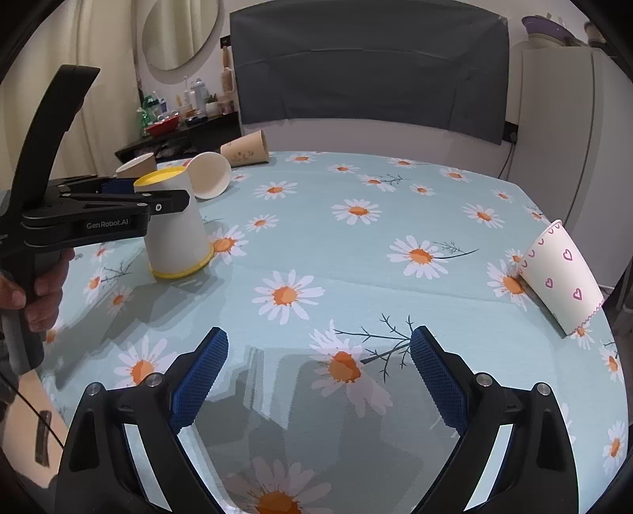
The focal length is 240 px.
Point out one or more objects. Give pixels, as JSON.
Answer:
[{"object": "heart-pattern cup", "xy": [561, 272]}]

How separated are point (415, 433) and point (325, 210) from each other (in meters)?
0.248

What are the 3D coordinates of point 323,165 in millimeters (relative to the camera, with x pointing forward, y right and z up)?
(420, 16, 179)

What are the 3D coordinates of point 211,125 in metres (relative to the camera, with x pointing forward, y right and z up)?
(0.830, -0.434, 0.574)

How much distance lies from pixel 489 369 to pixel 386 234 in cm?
16.7

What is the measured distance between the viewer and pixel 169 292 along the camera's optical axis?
7.80 inches

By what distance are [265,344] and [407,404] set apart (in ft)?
0.333

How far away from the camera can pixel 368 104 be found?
78.6 cm

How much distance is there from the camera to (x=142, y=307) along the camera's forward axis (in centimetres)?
18.4

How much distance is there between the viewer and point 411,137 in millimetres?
826

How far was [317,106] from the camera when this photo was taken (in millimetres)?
852

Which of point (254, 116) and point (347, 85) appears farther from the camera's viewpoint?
point (254, 116)

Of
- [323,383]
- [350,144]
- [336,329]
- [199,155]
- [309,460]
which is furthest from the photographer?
[350,144]

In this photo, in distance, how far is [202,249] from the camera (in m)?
0.217

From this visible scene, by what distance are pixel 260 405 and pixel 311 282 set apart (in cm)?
10.6

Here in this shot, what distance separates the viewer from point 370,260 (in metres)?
0.218

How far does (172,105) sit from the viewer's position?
91.0 centimetres

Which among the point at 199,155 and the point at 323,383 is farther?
the point at 199,155
